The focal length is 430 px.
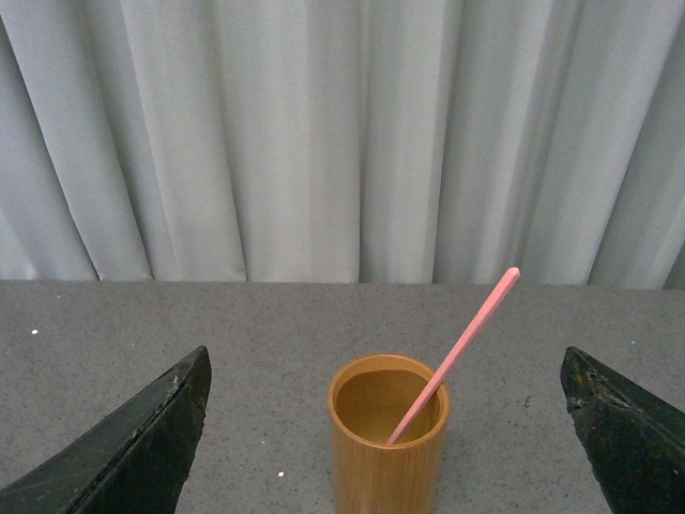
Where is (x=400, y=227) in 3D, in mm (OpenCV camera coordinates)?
(82, -49, 607)

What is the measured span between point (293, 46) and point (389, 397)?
38.9cm

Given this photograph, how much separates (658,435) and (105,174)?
0.612 m

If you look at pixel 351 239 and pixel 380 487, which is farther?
pixel 351 239

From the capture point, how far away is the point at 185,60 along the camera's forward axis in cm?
47.5

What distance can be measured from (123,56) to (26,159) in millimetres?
187

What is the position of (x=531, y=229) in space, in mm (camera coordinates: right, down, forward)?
(293, -51, 660)

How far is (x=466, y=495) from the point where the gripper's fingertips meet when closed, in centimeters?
32.7

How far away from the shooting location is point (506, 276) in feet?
0.848

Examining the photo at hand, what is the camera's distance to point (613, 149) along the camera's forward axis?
545 millimetres

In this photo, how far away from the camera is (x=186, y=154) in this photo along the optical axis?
528mm

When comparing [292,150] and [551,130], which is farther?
[551,130]

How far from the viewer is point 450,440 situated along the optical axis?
40.4 centimetres

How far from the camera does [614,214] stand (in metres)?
0.623

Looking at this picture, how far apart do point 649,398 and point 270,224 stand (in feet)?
1.839

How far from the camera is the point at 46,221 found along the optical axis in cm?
58.7

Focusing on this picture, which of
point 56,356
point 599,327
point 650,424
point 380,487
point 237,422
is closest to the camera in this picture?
point 650,424

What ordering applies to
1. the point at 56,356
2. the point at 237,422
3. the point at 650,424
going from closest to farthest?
the point at 650,424, the point at 237,422, the point at 56,356

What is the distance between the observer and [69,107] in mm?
496

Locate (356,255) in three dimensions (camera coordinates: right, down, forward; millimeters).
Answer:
(21, -10, 634)

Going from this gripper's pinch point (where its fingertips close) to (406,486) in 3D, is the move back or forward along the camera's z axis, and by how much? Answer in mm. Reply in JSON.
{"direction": "forward", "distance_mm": 182}

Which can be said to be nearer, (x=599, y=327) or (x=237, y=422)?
(x=237, y=422)

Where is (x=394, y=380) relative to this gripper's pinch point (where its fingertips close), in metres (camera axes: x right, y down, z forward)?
(0.031, 0.068, 0.226)

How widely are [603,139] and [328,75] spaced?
365 millimetres

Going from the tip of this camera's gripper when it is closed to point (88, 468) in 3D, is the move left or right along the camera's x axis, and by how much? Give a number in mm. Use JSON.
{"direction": "left", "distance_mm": 46}

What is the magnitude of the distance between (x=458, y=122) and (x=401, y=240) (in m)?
0.176

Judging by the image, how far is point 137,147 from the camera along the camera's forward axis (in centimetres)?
55.3
